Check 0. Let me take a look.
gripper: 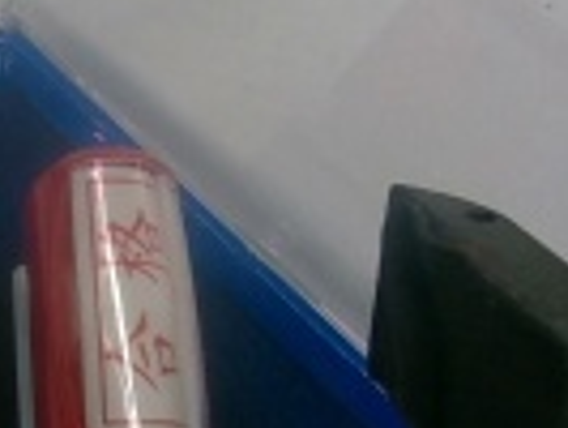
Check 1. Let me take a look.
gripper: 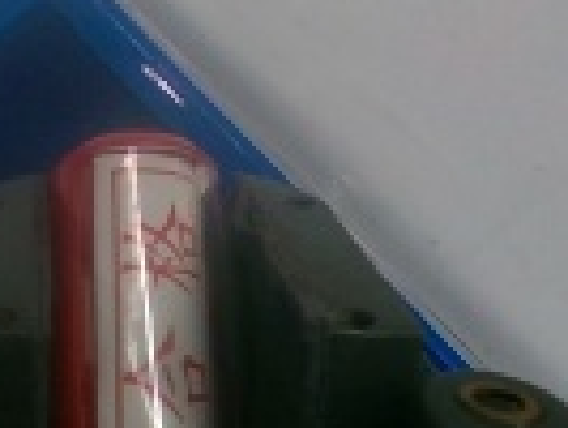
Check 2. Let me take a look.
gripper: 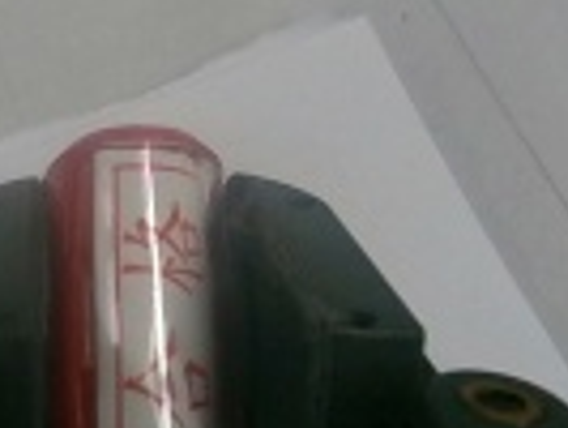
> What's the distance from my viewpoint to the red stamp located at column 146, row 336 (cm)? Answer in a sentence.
The distance between the camera and the red stamp located at column 146, row 336 comes out to 9 cm.
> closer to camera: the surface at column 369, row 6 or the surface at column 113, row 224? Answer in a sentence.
Comparing the surface at column 369, row 6 and the surface at column 113, row 224, the smaller distance from the camera belongs to the surface at column 113, row 224.
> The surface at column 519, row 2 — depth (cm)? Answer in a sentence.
The camera sees the surface at column 519, row 2 at a depth of 21 cm.
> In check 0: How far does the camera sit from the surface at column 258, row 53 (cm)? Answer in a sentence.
In camera coordinates, the surface at column 258, row 53 has a depth of 21 cm.
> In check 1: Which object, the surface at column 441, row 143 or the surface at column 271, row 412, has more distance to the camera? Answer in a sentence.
Comparing the surface at column 271, row 412 and the surface at column 441, row 143, the more distant object is the surface at column 441, row 143.
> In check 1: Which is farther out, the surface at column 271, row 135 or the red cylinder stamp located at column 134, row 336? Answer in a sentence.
Between the surface at column 271, row 135 and the red cylinder stamp located at column 134, row 336, the more distant from the lens is the surface at column 271, row 135.
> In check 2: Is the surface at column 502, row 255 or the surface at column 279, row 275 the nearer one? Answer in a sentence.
Between the surface at column 502, row 255 and the surface at column 279, row 275, the one more in the foreground is the surface at column 279, row 275.
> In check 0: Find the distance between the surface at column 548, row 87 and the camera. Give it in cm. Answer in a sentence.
The surface at column 548, row 87 sits 22 cm from the camera.
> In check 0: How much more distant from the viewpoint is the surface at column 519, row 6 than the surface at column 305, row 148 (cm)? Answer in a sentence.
Relative to the camera, the surface at column 519, row 6 is deeper than the surface at column 305, row 148 by 3 cm.
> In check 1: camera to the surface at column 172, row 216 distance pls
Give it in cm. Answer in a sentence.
The surface at column 172, row 216 has a depth from the camera of 9 cm.
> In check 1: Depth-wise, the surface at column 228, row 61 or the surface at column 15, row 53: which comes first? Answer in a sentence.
Weighing the surface at column 228, row 61 against the surface at column 15, row 53 for camera distance, the nearer is the surface at column 15, row 53.
